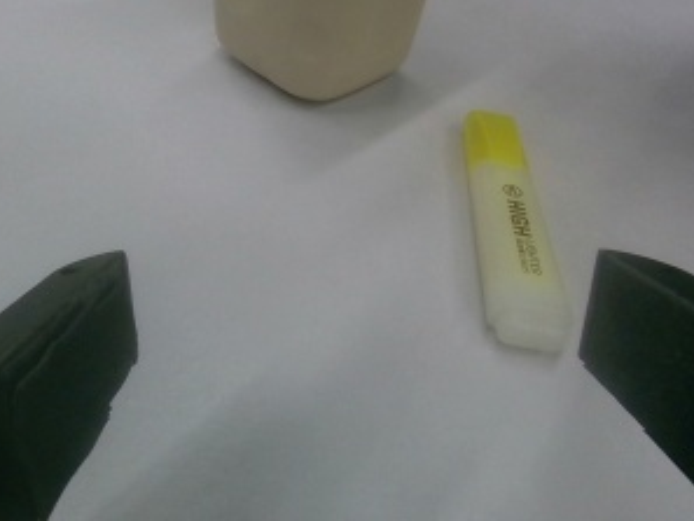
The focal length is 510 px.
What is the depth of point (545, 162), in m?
0.233
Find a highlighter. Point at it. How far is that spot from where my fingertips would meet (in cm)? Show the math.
Where the fingertips would meet: at (351, 274), depth ≈ 11.4 cm
Highlighter: at (526, 307), depth ≈ 15.4 cm
Forward = object depth - fingertip depth = 15.4 - 11.4 = 4.0 cm
Right of the fingertips ≈ 5.7 cm
Down from the fingertips ≈ 1.3 cm
Distance = sqrt(forward^2 + right^2 + down^2) = sqrt(4.0^2 + 5.7^2 + 1.3^2) = 7.1 cm
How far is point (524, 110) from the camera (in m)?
0.262
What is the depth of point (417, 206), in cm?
20.0
